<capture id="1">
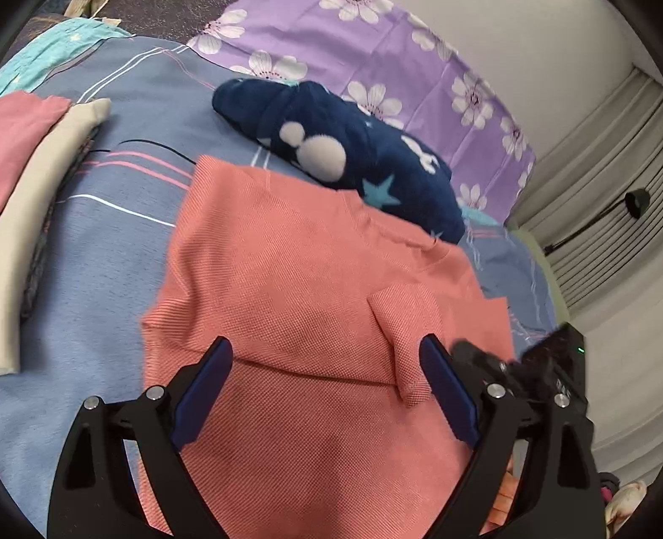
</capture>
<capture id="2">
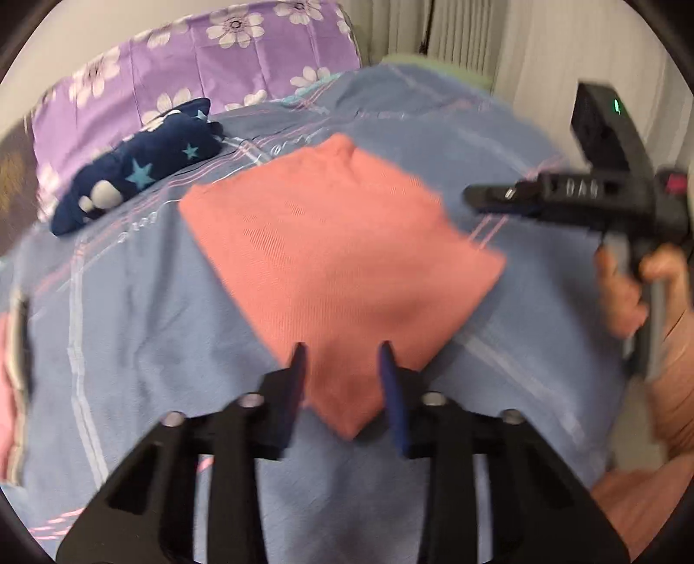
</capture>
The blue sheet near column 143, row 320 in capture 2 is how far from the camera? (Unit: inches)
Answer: 7.2 inches
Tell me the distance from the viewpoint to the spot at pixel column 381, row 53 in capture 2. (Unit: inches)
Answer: 41.4 inches
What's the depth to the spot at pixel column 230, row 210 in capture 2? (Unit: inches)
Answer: 8.6 inches
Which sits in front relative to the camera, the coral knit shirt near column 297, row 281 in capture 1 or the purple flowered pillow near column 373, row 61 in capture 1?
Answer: The coral knit shirt
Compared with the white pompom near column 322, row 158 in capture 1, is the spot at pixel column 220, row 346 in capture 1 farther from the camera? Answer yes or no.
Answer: No
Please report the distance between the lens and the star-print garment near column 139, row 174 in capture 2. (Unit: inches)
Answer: 12.0 inches
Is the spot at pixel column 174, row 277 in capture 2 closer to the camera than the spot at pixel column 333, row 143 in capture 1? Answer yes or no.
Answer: Yes
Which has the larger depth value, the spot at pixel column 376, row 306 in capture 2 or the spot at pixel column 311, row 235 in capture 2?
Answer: The spot at pixel column 311, row 235 in capture 2
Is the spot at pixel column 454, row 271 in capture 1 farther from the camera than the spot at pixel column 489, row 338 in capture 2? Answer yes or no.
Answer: Yes
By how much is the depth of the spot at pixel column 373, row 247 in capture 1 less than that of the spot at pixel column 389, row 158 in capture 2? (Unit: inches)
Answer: 2.4 inches
